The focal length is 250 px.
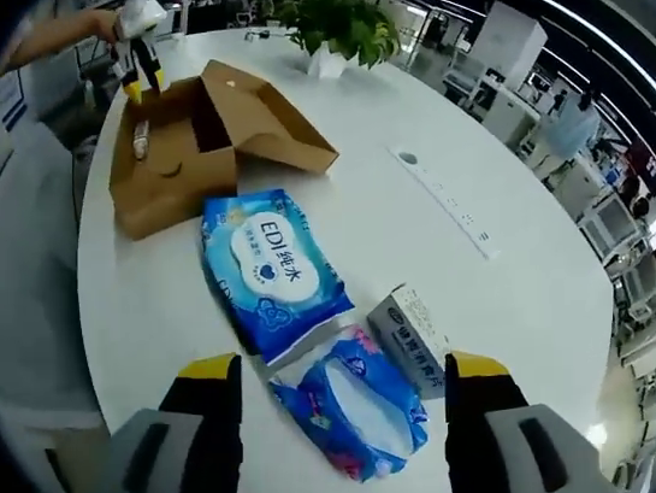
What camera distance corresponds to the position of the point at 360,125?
0.509 meters

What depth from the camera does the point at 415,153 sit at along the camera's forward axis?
48.9 cm

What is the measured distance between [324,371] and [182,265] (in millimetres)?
198

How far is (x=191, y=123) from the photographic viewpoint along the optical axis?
407mm

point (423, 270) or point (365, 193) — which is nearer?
point (423, 270)

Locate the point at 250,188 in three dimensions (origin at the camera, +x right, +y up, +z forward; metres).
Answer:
(-0.110, 0.082, 0.344)

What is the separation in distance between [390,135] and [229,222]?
413mm

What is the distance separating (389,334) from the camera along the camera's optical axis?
0.239 metres

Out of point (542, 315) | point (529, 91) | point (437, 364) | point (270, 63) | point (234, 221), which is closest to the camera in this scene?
point (437, 364)

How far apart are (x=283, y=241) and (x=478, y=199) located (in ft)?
1.352

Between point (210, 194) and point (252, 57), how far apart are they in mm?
777

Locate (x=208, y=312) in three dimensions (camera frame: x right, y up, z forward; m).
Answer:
(-0.125, -0.069, 0.239)

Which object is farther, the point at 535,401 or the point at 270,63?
the point at 270,63

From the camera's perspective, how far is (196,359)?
0.684 feet

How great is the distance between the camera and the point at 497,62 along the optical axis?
3009 millimetres

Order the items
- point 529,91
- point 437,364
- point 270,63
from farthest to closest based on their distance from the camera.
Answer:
point 529,91
point 270,63
point 437,364

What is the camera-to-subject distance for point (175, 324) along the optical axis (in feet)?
0.728

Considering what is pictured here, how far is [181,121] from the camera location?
16.09 inches

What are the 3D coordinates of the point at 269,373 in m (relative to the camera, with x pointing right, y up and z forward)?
(-0.058, -0.121, 0.218)

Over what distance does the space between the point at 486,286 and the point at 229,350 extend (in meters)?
0.357

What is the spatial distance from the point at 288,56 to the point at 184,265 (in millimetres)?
912

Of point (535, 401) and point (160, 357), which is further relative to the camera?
point (535, 401)

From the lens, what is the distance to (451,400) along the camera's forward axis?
0.076 meters
